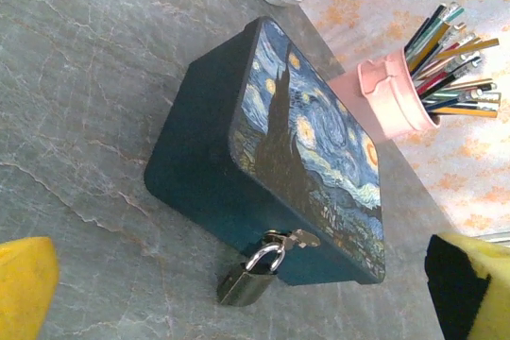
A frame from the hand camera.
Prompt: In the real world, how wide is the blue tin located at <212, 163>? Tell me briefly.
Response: Maybe 7.3 inches.

